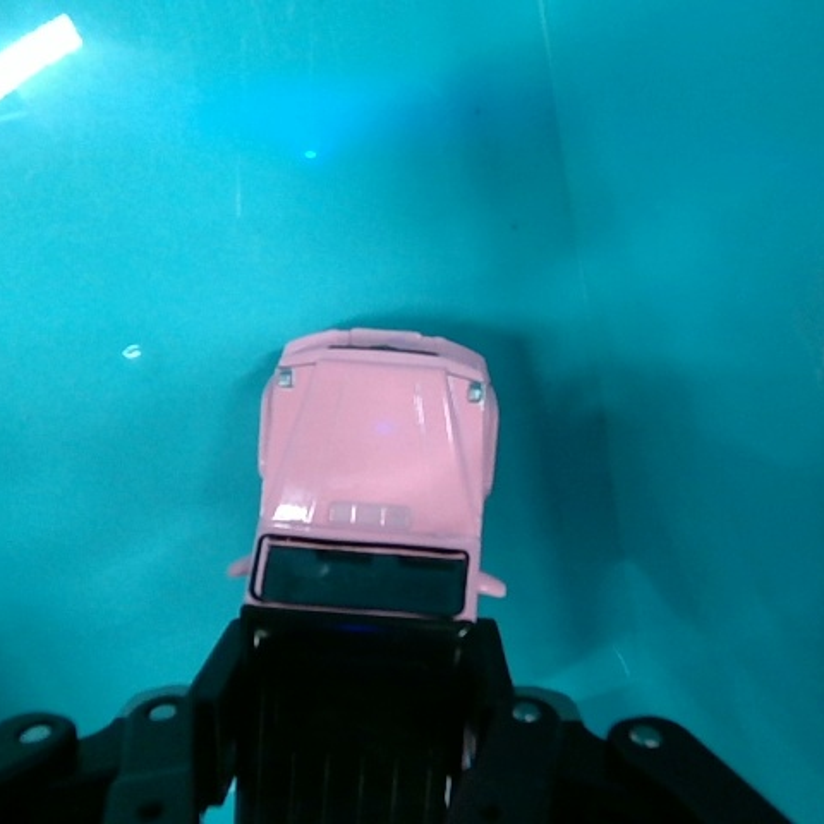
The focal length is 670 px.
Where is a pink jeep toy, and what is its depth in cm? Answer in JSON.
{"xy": [376, 419], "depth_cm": 13.0}
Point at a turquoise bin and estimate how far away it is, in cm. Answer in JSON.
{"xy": [677, 210], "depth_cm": 11.7}
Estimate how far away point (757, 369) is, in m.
0.100
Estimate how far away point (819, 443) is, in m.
0.091
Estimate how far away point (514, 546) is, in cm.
19.1
